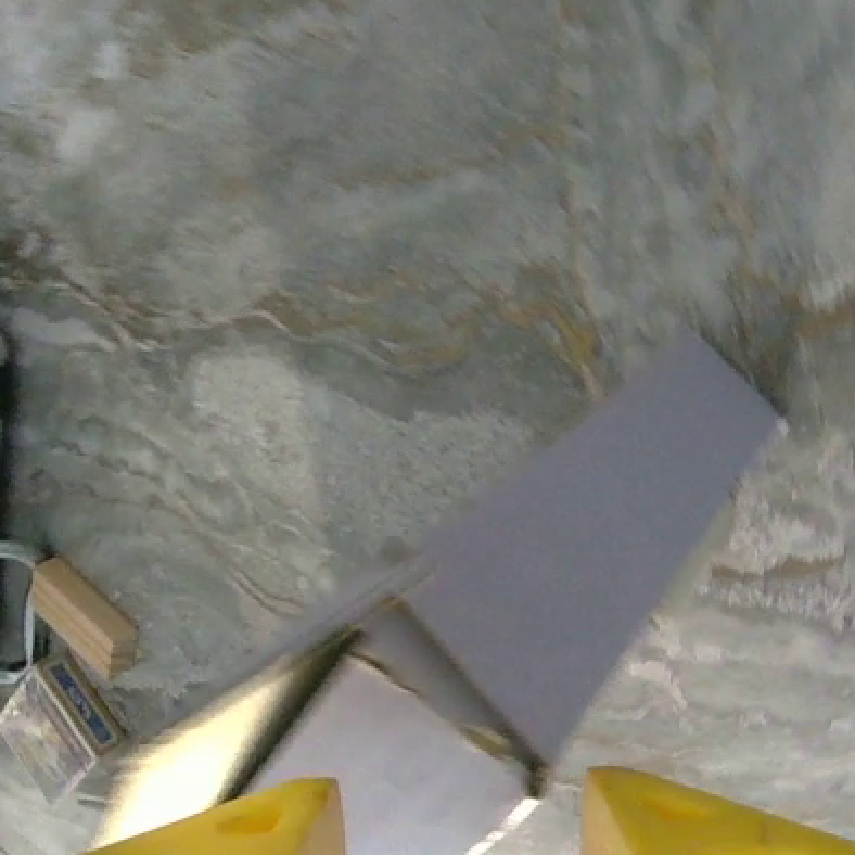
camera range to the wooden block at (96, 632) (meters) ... 0.389
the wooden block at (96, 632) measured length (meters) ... 0.064
